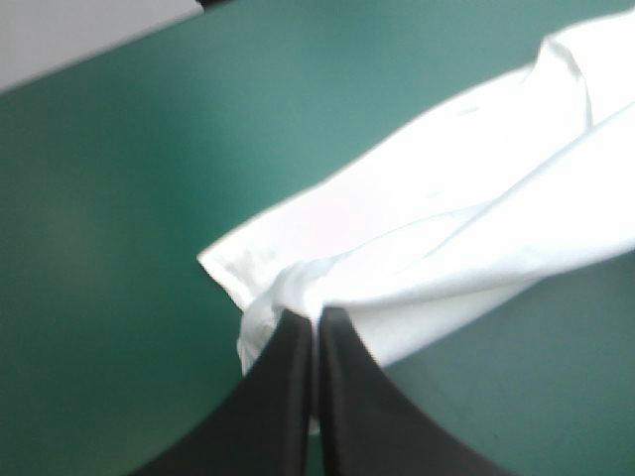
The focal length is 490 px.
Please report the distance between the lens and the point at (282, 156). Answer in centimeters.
approximately 40.7 centimeters
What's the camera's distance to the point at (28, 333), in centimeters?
approximately 37.4 centimeters
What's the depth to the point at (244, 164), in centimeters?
approximately 40.7 centimeters
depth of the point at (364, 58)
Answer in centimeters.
approximately 43.1 centimeters
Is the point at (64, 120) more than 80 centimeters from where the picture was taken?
no
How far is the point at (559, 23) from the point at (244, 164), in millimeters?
approximately 295 millimeters
